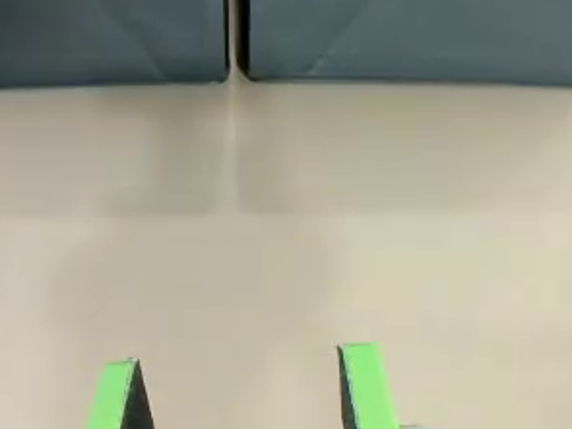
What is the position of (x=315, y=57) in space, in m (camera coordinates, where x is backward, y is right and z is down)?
(-0.314, 0.014, -0.071)

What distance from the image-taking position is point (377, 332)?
38.9 cm

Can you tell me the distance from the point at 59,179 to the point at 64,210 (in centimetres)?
1.7

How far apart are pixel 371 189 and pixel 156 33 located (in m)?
0.148

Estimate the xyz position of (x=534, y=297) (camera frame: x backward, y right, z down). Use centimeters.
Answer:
(-39.8, 14.7, 4.9)

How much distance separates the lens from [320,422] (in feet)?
1.277

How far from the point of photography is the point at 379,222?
386 mm

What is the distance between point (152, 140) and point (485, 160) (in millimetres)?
187

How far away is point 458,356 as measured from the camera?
395 millimetres

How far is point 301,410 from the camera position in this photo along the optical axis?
0.388 meters

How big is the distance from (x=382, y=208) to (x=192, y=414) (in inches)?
6.13

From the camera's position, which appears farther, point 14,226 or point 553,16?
point 14,226

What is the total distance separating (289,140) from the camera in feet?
1.240

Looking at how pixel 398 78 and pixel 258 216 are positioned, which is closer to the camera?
pixel 398 78

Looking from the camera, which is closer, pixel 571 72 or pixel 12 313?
pixel 571 72

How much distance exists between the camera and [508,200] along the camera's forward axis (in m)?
0.393

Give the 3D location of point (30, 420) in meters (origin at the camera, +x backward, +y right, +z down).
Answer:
(-0.372, -0.145, 0.119)

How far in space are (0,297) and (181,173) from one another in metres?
0.123

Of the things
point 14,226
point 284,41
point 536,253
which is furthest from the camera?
point 536,253

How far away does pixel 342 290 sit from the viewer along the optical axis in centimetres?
38.6

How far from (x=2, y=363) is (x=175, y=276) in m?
0.112

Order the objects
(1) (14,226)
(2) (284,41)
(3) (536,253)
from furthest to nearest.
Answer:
(3) (536,253), (1) (14,226), (2) (284,41)

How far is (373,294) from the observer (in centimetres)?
38.8
